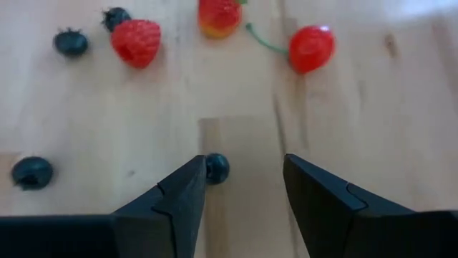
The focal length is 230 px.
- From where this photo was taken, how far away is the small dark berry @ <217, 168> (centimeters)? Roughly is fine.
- 12 centimeters
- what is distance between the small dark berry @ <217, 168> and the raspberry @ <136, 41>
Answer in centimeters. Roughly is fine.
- 7 centimeters
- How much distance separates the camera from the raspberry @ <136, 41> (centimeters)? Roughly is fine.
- 11 centimeters
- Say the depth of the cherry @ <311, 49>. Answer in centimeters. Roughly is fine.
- 12 centimeters
